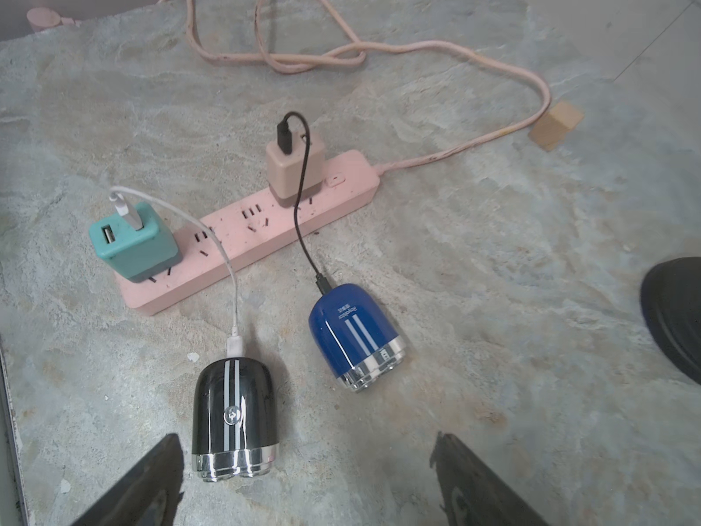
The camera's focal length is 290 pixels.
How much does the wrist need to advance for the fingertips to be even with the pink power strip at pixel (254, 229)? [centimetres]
17.1

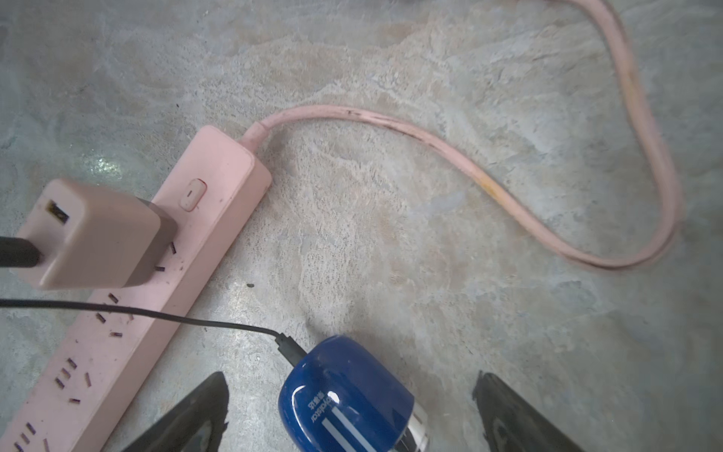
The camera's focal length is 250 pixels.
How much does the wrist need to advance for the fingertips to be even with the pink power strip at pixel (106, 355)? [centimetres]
3.9

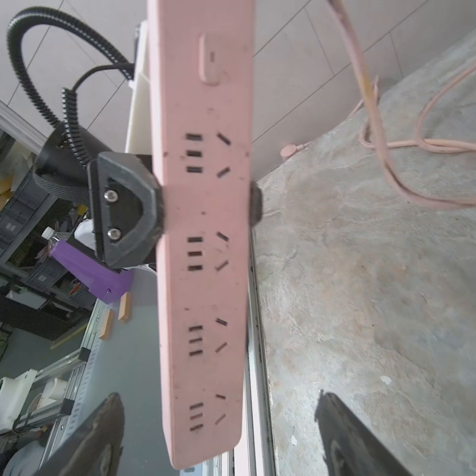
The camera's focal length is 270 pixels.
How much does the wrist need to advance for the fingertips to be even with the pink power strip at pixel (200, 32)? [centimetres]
7.5

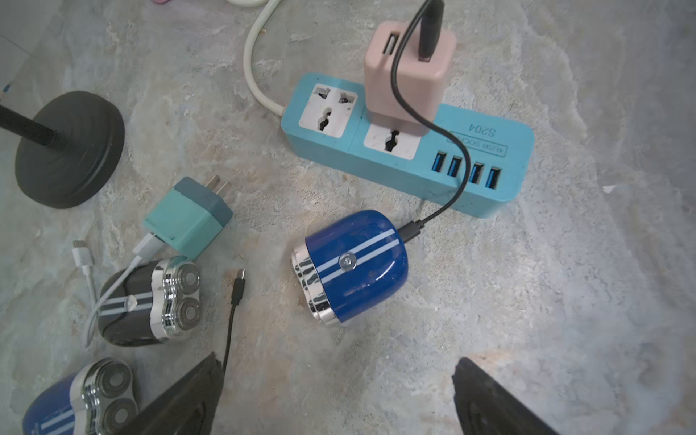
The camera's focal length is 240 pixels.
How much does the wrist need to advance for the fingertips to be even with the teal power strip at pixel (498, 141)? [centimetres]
8.9

